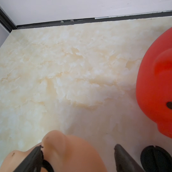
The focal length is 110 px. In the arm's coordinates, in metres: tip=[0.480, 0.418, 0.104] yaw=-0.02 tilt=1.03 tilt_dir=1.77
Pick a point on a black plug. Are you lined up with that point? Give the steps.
Black plug: at (157, 163)
Going straight down, the gripper lands at: (78, 152)
Gap right in the picture ≈ 0.076 m
Gap up in the picture ≈ -0.008 m
Picture right, in the arm's axes = (cos(yaw), sin(yaw)) = (cos(-0.02), sin(-0.02)) = (1.000, -0.020)
Picture up, in the arm's axes = (-sin(yaw), cos(yaw)) = (0.020, 1.000)
Move = gap right · picture right + gap up · picture up = 0.076 · (1.000, -0.020) + (-0.008) · (0.020, 1.000) = (0.076, -0.010) m
New position = tip + move = (0.480, 0.418) + (0.076, -0.010) = (0.556, 0.408) m
Length of the move = √(0.076² + (-0.010)²) = 0.077 m
Lined up (within 0.02 m)? 0.077 ≥ 0.02, so no
